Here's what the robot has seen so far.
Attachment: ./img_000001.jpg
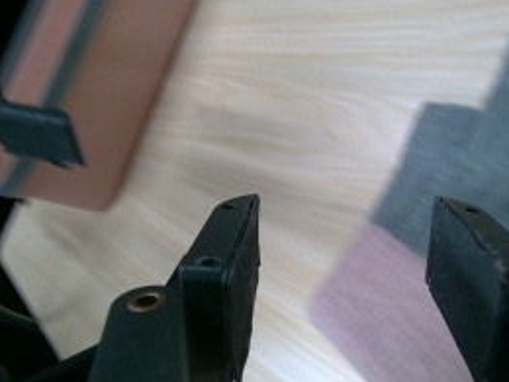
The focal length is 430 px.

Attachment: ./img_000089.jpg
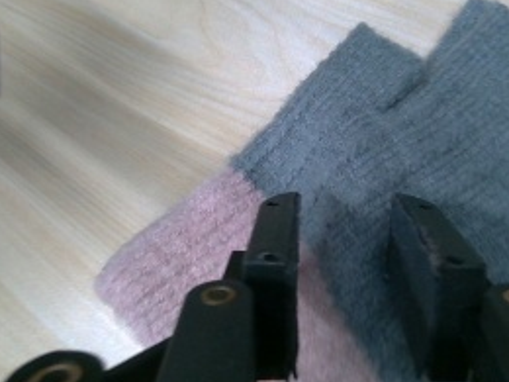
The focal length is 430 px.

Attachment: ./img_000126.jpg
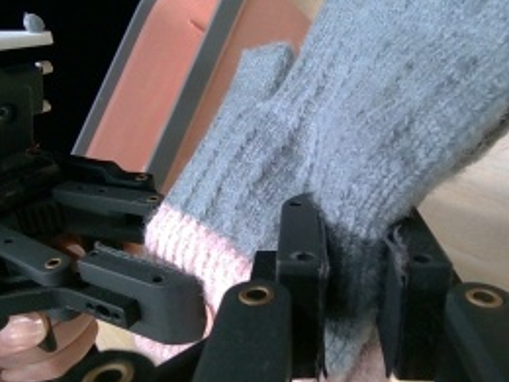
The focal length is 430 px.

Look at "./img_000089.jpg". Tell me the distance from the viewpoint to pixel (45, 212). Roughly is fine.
Around 19 cm.
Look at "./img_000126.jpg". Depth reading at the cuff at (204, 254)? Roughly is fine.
Around 14 cm.
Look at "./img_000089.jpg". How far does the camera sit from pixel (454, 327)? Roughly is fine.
Around 7 cm.
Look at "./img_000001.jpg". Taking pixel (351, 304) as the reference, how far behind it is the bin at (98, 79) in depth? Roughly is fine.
Around 20 cm.
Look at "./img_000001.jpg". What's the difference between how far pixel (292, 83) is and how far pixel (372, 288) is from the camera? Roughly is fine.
Around 11 cm.
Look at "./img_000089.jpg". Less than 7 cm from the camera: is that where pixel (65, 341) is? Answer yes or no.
No.
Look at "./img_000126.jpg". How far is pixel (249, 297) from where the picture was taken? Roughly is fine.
Around 7 cm.
